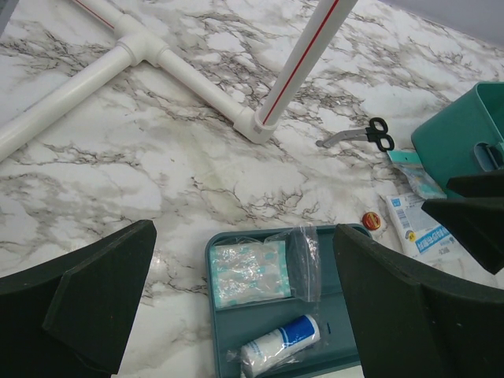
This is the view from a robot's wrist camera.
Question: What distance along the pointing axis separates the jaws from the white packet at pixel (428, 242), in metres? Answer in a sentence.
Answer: Counting only the direction the gripper points, the white packet at pixel (428, 242) is ahead of the jaw tips by 0.145 m.

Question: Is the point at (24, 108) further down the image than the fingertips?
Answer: No.

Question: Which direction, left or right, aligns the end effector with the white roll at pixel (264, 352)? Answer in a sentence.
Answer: Measured against the claw, the white roll at pixel (264, 352) lies right.

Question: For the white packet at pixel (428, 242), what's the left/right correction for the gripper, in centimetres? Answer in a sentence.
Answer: The left/right gap between the gripper fingers and the white packet at pixel (428, 242) measures 25.5 cm to the right.

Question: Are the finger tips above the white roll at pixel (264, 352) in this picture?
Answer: Yes.

